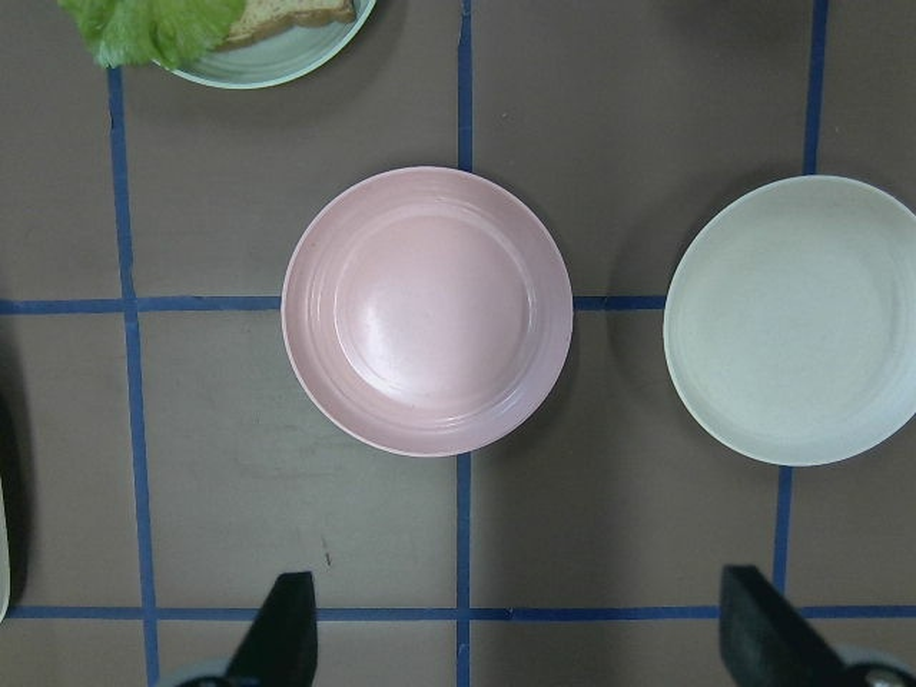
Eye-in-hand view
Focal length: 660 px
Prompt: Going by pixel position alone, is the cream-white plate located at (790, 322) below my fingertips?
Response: no

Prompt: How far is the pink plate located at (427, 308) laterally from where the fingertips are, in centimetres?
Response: left 4.0 centimetres

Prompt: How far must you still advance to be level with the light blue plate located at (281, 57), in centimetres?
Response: 31.6 centimetres

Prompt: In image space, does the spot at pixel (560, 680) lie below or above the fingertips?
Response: below

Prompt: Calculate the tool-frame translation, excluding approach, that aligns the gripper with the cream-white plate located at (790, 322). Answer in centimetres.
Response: right 22.2 centimetres, then up 3.8 centimetres

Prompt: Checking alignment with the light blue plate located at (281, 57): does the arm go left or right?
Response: left

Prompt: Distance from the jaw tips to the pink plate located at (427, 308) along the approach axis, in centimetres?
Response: 32.8 centimetres

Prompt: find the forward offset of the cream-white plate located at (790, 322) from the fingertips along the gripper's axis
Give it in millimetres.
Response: 325 millimetres

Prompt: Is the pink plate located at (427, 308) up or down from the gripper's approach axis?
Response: up

